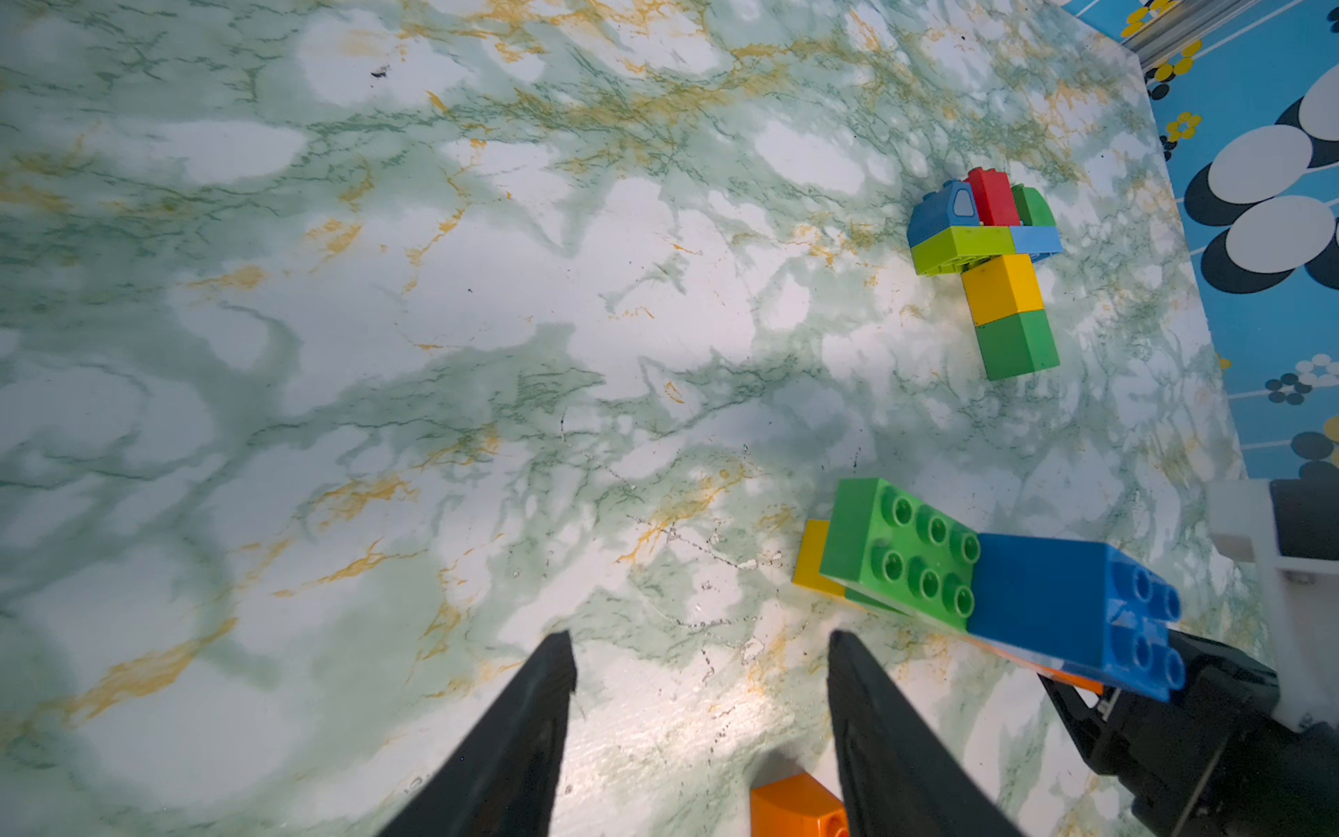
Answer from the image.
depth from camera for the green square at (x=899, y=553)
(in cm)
Depth: 14.4 cm.
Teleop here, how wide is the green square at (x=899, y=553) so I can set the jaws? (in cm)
roughly 3.3 cm
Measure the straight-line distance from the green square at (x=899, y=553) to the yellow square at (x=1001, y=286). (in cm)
roughly 25.8 cm
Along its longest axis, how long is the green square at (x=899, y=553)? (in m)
I'd put the green square at (x=899, y=553) at 0.051 m.
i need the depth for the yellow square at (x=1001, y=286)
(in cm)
I'd estimate 32.1 cm.
